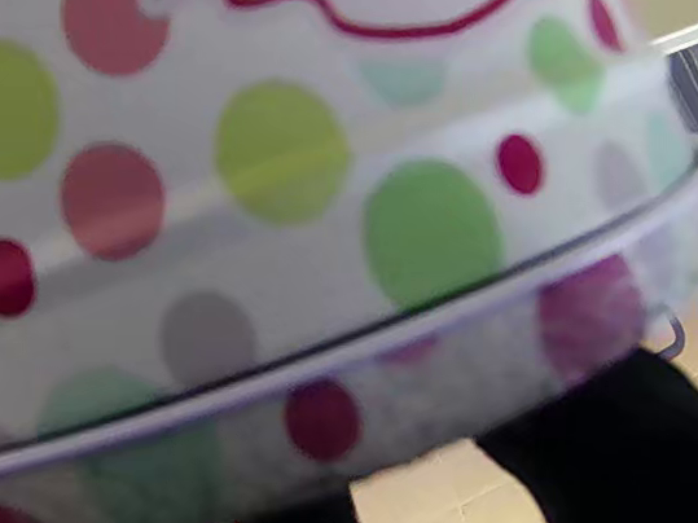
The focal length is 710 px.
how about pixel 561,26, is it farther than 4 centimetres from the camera Yes
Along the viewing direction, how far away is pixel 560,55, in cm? 7.0 centimetres
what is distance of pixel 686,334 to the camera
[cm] 74.7 centimetres
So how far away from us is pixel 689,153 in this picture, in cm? 8.7 centimetres
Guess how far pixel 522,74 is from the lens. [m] 0.067 metres
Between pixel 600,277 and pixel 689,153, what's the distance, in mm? 26 millimetres
